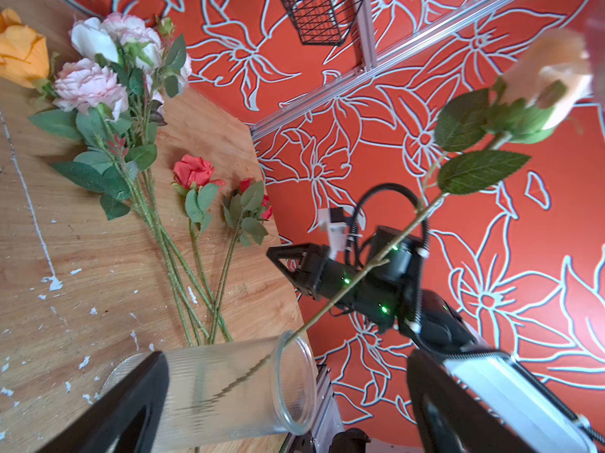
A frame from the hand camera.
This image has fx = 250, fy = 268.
Input: Length of the straight line joining the surface at x=338, y=228 and the surface at x=60, y=310, in millimeters?
Output: 358
Input: Of the surface at x=338, y=228 and the surface at x=390, y=176, which one is farther from the camera?
Output: surface at x=390, y=176
Input: Check the photo: how much farther is the surface at x=274, y=252 than the surface at x=60, y=310, in millimeters?
Output: 193
Input: How far does the camera sit from the surface at x=14, y=318, in millimeters?
Output: 200
Input: Please tell me the depth of the surface at x=50, y=254 as seen from the camera. Measure in millimeters.
Output: 234
Input: please estimate depth for the surface at x=495, y=156
Measure in millimeters.
Output: 168
